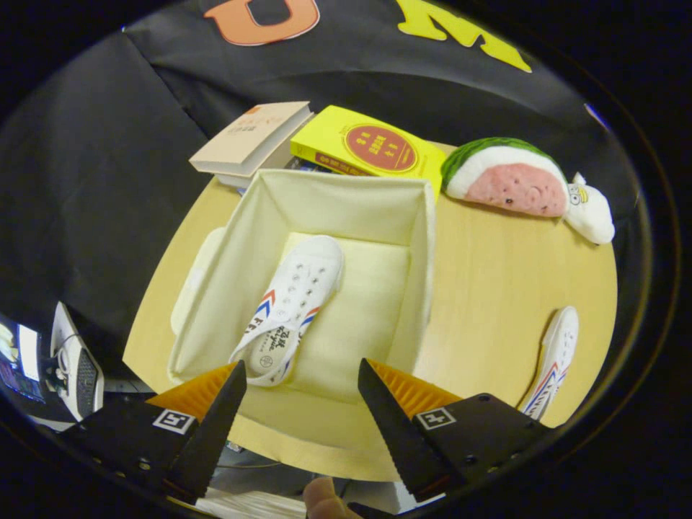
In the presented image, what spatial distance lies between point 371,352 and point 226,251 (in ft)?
0.740

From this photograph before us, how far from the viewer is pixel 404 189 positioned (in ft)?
0.729

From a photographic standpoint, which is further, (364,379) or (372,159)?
(372,159)

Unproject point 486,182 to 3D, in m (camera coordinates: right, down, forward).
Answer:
(0.247, -0.148, 0.323)

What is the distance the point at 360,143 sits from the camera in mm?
360

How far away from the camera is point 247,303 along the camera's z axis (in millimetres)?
264

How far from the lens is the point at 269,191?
0.855 feet

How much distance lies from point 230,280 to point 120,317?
707mm

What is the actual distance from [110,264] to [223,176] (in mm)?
515

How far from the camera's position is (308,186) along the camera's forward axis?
0.245m

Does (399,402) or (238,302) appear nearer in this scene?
(399,402)

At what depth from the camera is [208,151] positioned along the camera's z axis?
1.191ft

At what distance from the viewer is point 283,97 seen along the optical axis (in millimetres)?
473

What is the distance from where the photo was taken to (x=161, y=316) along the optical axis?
0.321 metres

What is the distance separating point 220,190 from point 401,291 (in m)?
0.452

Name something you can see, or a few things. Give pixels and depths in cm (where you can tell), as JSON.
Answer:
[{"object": "open storage box", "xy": [422, 238]}, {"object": "table", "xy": [487, 287], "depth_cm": 31.5}, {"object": "pale panel", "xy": [194, 277]}, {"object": "watermelon-slice plush toy", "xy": [512, 180]}]

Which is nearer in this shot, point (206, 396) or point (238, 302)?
point (206, 396)

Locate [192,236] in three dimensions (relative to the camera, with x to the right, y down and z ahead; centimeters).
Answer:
(-31.5, -5.9, 40.3)
